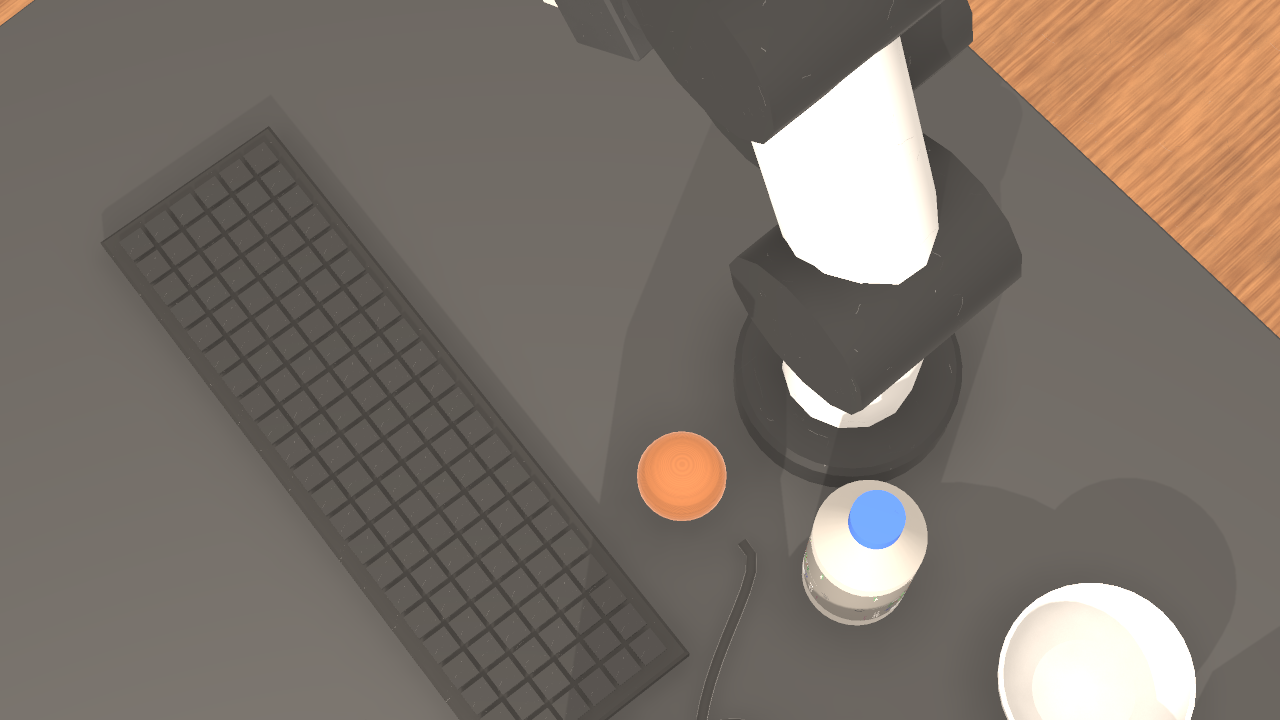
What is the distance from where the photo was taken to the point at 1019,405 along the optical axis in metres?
1.27

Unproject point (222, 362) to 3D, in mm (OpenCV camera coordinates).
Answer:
(-257, 2, 1271)

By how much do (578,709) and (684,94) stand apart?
408 mm

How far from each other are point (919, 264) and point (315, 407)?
411 mm

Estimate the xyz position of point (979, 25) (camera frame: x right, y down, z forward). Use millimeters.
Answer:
(349, -344, 2121)

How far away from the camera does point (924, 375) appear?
124.5cm

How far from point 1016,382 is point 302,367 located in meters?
0.44

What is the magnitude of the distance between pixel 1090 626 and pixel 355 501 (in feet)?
1.46

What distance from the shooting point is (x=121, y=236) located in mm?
1301

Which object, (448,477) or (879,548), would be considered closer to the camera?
(879,548)

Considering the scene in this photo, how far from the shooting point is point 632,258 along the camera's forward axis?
51.51 inches

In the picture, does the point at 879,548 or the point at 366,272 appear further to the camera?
the point at 366,272

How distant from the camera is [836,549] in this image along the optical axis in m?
1.14

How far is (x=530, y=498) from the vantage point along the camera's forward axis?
124.2 cm

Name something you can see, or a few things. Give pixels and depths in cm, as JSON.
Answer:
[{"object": "keyboard", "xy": [391, 447], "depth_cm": 125.6}, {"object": "bottle", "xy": [863, 551], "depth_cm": 112.4}]

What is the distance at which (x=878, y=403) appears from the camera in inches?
46.95

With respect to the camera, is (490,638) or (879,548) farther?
(490,638)

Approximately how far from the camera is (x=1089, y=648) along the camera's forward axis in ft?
4.01
